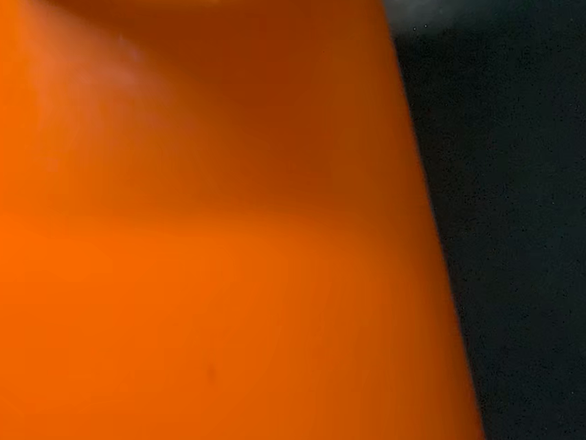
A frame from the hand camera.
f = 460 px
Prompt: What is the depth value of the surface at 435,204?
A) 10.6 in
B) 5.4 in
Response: B) 5.4 in

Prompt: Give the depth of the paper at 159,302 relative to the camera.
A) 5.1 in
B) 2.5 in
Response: B) 2.5 in

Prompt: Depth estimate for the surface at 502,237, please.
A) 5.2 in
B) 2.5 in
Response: A) 5.2 in

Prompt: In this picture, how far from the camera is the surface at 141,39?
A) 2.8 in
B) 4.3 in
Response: A) 2.8 in

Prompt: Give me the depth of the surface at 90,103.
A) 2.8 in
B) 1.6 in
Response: A) 2.8 in

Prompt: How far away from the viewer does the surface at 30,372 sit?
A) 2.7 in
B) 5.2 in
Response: A) 2.7 in

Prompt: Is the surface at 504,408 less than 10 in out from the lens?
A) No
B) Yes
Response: B) Yes

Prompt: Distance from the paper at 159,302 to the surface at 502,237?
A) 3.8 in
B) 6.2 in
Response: A) 3.8 in

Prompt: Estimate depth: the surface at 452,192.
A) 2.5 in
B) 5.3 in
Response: B) 5.3 in

